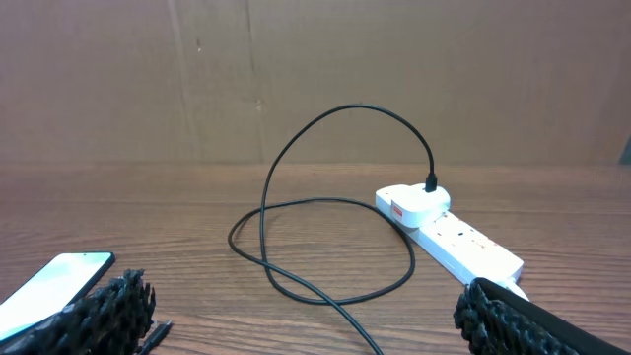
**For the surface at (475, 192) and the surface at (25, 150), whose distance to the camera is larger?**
the surface at (25, 150)

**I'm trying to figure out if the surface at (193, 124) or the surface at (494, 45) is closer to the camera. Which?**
the surface at (494, 45)

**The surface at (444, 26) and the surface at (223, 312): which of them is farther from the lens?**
the surface at (444, 26)

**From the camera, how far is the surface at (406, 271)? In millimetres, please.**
357mm

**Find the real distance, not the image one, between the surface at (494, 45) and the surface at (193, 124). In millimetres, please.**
555mm

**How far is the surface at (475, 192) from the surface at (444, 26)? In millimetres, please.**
272mm

